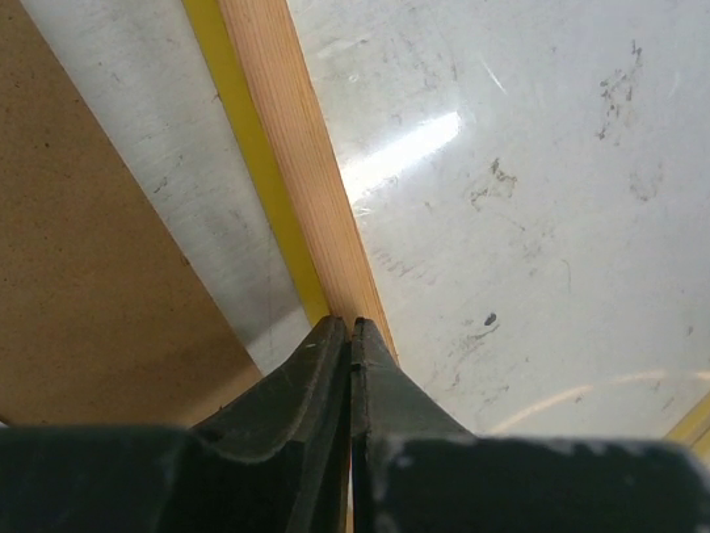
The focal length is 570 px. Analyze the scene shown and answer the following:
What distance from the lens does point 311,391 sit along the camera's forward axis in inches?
3.67

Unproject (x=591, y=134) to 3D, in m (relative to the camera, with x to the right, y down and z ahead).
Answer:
(0.090, -0.050, 0.213)

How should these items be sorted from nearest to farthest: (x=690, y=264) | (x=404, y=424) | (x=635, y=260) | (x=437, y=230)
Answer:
(x=404, y=424)
(x=437, y=230)
(x=635, y=260)
(x=690, y=264)

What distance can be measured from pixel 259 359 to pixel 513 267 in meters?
0.102

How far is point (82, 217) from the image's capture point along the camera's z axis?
12.4cm

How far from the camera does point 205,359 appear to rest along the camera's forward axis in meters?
0.151

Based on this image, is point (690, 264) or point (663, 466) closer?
point (663, 466)

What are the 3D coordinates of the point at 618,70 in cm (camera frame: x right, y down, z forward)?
(10.0, -7.4, 21.1)

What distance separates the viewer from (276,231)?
152 millimetres

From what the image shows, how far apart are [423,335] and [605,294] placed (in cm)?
10.4

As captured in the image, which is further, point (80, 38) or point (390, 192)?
point (390, 192)

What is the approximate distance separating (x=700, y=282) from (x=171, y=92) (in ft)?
0.932

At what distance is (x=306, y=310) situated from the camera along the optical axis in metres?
0.166

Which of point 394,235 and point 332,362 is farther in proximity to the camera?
point 394,235

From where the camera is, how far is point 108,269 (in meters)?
0.131

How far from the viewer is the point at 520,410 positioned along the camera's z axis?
240 millimetres

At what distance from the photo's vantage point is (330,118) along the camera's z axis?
153mm

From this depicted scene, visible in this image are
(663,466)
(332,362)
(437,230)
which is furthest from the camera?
(437,230)

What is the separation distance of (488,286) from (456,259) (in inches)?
0.85

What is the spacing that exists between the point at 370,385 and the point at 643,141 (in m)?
0.194

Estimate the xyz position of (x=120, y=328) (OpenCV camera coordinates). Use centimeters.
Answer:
(-5.6, 1.5, 13.6)

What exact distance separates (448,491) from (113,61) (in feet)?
0.397

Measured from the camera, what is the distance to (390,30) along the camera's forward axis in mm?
155
